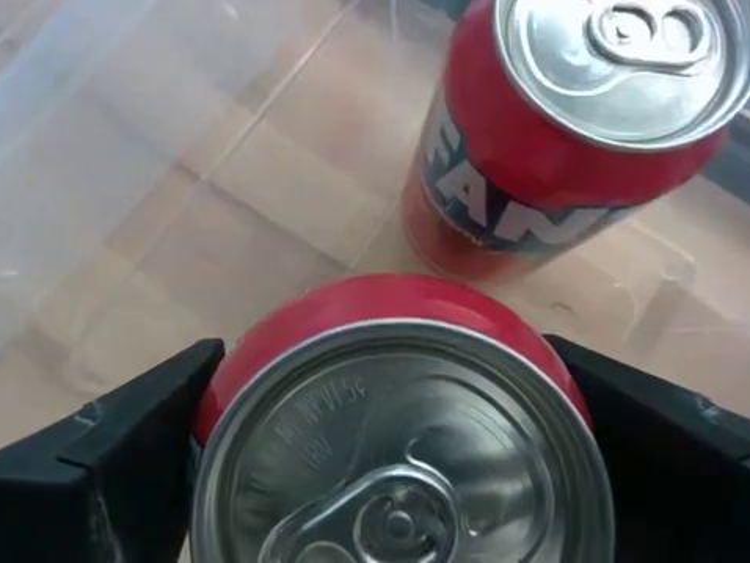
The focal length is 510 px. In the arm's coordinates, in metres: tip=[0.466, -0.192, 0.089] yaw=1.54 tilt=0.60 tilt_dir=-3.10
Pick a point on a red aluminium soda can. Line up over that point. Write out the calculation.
Red aluminium soda can: at (393, 422)
Going straight down, the gripper lands at: (395, 367)
Error right in the image ≈ -0.002 m
Error up in the image ≈ -0.011 m
Image right, in the arm's axes = (cos(yaw), sin(yaw)) = (cos(1.54), sin(1.54)) = (0.031, 1.000)
Image up, in the arm's axes = (-sin(yaw), cos(yaw)) = (-1.000, 0.031)
Move = error right * image right + error up * image up = -0.002 * (0.031, 1.000) + (-0.011) * (-1.000, 0.031) = (0.011, -0.002) m
New position = tip + move = (0.466, -0.192) + (0.011, -0.002) = (0.477, -0.194) m
Length of the move = sqrt(0.011^2 + (-0.002)^2) = 0.011 m
Lined up to begin with (within 0.02 m)? 0.011 < 0.02, so yes
